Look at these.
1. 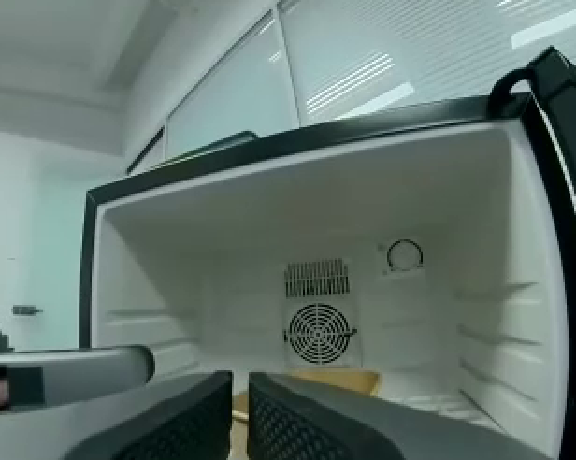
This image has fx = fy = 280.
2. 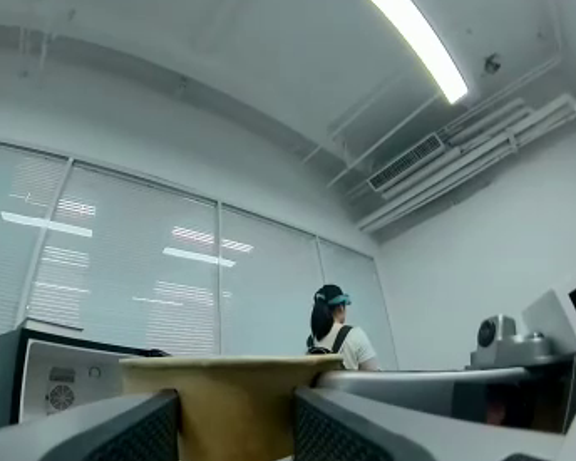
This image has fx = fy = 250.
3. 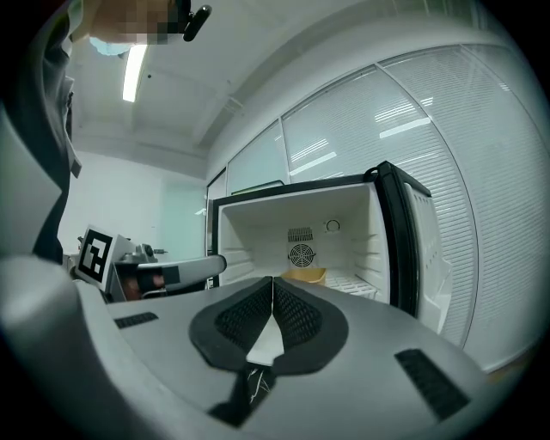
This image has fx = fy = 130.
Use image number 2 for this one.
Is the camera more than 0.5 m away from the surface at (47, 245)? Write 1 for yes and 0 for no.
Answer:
1
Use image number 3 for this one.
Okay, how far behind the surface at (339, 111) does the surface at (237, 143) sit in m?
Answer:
0.983
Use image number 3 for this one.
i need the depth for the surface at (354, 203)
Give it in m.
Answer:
0.310
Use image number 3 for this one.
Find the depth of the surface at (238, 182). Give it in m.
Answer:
1.604
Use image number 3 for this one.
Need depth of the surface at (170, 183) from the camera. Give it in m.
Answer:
1.999
